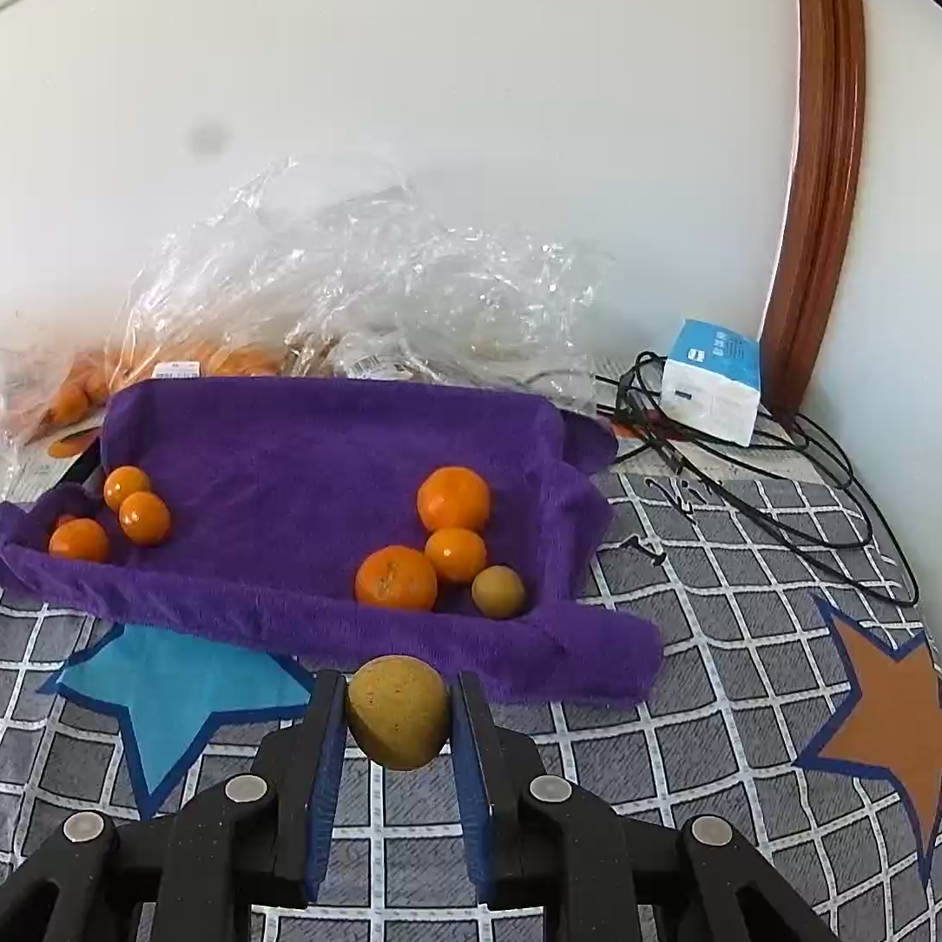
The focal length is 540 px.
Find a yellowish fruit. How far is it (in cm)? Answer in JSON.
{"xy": [398, 709], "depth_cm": 10.4}
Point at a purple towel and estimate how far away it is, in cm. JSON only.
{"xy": [319, 456], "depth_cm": 37.1}
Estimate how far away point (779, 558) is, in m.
0.297
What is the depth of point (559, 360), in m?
0.434
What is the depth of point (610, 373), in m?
0.480
